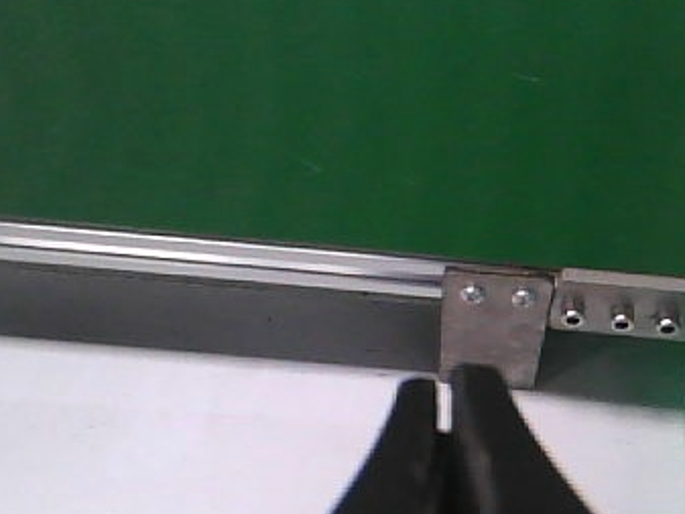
Q: Tell me the distance between the camera and the spot at column 9, row 336. A rough figure will do.
A: I'd say 37 cm.
Q: What's the distance between the spot at column 324, row 248 and the spot at column 88, row 212? A rough figure will do.
A: They're about 7 cm apart.
Q: dist the spot at column 257, row 319 to the spot at column 9, row 336? A rough figure will do.
A: Close to 8 cm.
Q: The spot at column 88, row 212 is how far from the camera? A rough figure will do.
A: Approximately 31 cm.
Q: How far does the camera sit from the spot at column 604, row 86? A rough figure will do.
A: About 33 cm from the camera.
Q: What distance separates the spot at column 562, row 462 from the camera? A rough figure will do.
A: It's 33 cm away.
Q: What is the distance between the camera and the spot at column 350, row 376? A rough figure will do.
A: 35 cm or so.
Q: From where the camera sits, does the spot at column 324, row 248 lie nearer than the spot at column 257, row 319?
A: Yes.
